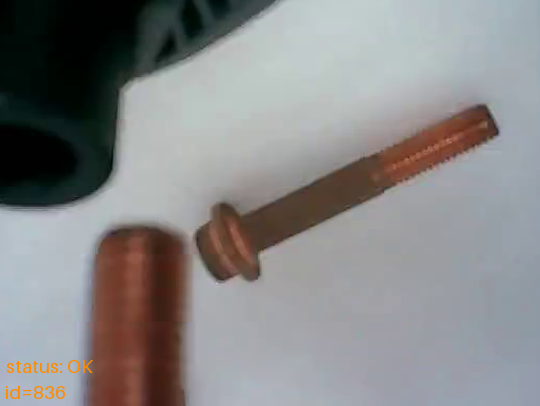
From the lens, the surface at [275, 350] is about 23 cm away.
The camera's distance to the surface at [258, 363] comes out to 23 cm.
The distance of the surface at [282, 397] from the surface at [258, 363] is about 2 cm.
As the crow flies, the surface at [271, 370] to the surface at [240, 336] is 2 cm.
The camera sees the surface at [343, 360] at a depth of 23 cm.
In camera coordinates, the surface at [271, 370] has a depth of 23 cm.
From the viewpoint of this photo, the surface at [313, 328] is 24 cm away.
